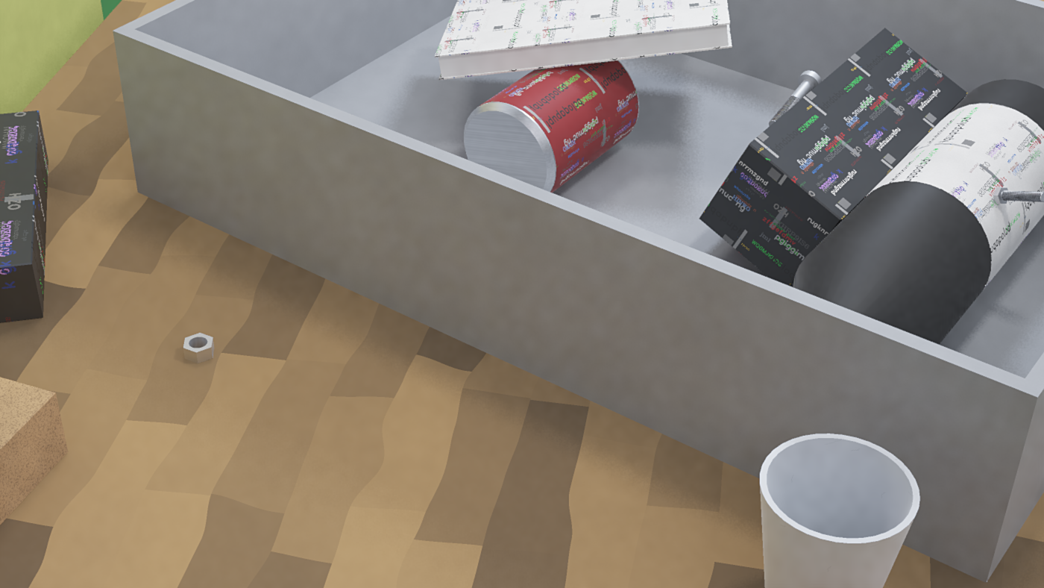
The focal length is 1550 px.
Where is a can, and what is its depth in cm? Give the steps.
Pixel: (553, 122)
Edges: (520, 79), (585, 165)
Apparent span = √((585 - 520)² + (165 - 79)²) = 108 px
True span ≈ 7.1 cm
Distance from the camera = focal length · true span / apparent span = 1550 · 7.1 / 108 = 101.9 cm
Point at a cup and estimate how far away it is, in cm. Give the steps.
Pixel: (836, 506)
Edges: (761, 510), (916, 510)
Apparent span = 916 - 761 = 155 px
True span ≈ 6.9 cm
Distance from the camera = focal length · true span / apparent span = 1550 · 6.9 / 155 = 69.0 cm
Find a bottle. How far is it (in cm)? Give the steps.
Pixel: (939, 217)
Edges: (894, 168), (1007, 259)
Apparent span = √((1007 - 894)² + (259 - 168)²) = 145 px
True span ≈ 8.5 cm
Distance from the camera = focal length · true span / apparent span = 1550 · 8.5 / 145 = 90.9 cm
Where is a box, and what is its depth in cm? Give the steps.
Pixel: (828, 154)
Edges: (786, 112), (871, 190)
Apparent span = √((871 - 786)² + (190 - 112)²) = 115 px
True span ≈ 7.1 cm
Distance from the camera = focal length · true span / apparent span = 1550 · 7.1 / 115 = 95.7 cm
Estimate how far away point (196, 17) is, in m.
1.016
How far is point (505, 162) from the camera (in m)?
1.012
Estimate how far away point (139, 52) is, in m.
0.967
